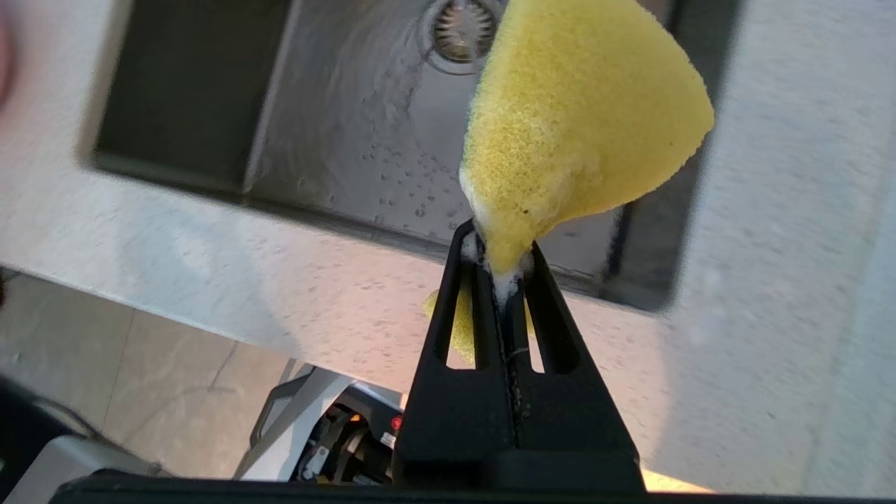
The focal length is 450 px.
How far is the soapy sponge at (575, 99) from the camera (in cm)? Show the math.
Physical size ≈ 5.8 cm
Endpoints: (462, 187), (665, 31)
Apparent size = √((665 - 462)² + (187 - 31)²) = 256 px
Distance from the camera = focal length · physical size / apparent size = 450 · 5.8 / 256 = 10.2 cm
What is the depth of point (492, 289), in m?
0.100
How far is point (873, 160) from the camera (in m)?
0.282
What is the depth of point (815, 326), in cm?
28.6
